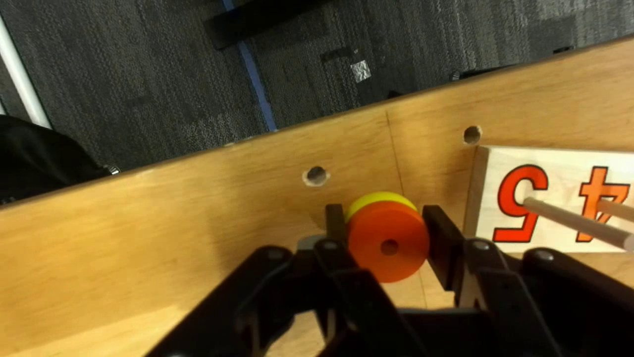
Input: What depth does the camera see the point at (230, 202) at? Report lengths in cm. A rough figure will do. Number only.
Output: 17
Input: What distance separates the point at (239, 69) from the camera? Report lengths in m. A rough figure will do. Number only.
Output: 0.97
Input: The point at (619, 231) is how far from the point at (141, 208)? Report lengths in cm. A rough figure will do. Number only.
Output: 19
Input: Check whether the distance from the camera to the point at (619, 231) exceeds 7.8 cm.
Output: Yes
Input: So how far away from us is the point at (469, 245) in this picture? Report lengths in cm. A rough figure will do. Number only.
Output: 13
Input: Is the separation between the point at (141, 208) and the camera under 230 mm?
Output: Yes
